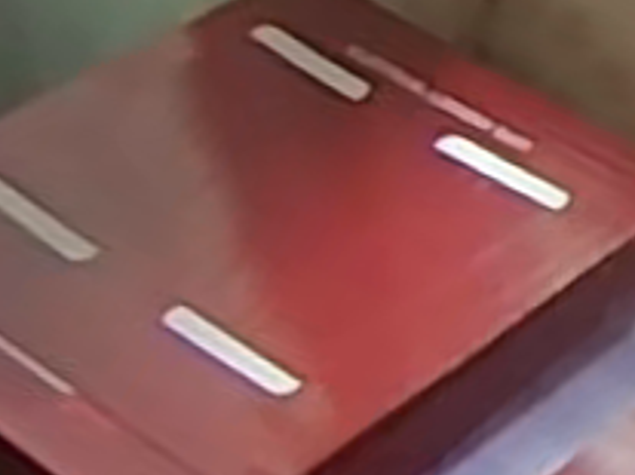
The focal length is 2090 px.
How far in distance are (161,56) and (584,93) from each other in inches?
6.76

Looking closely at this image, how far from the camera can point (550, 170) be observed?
2.559ft

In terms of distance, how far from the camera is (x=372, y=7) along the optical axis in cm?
83.5

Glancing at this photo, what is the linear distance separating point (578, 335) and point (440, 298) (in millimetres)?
52

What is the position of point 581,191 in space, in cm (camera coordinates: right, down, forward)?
(9.6, -1.7, 76.1)

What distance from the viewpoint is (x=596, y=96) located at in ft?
2.775

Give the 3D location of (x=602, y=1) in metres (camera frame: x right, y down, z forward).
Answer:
(0.111, -0.092, 0.814)

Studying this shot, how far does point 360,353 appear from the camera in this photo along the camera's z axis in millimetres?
717

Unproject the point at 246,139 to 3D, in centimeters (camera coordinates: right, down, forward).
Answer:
(-2.7, -3.7, 80.0)

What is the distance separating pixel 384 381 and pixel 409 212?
0.238ft

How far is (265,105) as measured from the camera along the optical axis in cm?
80.7

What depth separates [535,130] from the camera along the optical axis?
0.798 metres

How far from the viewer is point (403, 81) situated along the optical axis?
783 mm

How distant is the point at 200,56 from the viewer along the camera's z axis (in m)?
0.814

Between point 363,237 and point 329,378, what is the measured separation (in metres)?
0.067

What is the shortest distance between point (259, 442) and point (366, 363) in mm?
49

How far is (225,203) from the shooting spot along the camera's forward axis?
30.92 inches
